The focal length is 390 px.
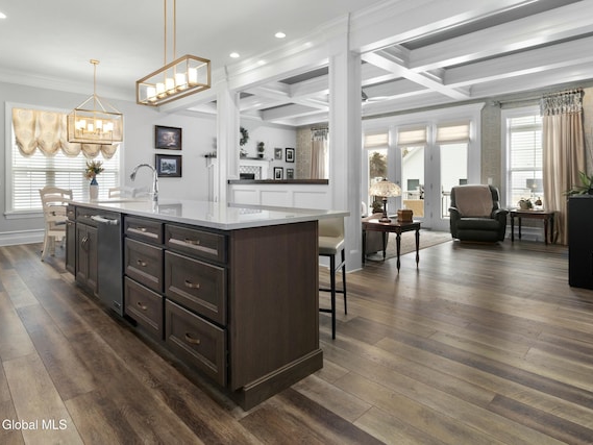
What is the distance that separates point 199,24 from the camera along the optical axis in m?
4.56

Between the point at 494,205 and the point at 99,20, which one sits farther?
the point at 494,205

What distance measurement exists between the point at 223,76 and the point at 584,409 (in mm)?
6089

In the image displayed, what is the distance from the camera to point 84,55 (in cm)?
559

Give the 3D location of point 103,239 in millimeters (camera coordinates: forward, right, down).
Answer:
(2988, -1488, 129)

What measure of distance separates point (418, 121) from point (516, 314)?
20.4 ft

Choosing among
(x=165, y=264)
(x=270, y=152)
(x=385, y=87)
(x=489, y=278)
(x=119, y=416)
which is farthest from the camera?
(x=270, y=152)

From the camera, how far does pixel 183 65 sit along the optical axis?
6187mm

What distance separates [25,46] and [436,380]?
249 inches

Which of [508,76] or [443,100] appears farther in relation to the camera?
[443,100]

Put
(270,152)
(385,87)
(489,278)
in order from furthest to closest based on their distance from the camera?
(270,152)
(385,87)
(489,278)

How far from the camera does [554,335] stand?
261 cm

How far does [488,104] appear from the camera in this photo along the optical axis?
7.49m

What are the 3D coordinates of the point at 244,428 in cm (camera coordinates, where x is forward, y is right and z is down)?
(161, -22, 86)

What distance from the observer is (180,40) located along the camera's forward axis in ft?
16.5

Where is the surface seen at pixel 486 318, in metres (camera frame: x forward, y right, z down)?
(2.93, 1.43, 0.72)

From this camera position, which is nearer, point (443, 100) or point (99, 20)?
point (99, 20)

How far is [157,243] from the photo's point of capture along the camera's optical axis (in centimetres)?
224

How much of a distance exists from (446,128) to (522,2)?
15.5 ft

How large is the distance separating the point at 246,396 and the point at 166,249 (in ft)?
2.98

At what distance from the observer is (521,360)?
2233 mm

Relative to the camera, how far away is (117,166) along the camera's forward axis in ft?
24.8

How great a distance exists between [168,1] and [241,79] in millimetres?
2094
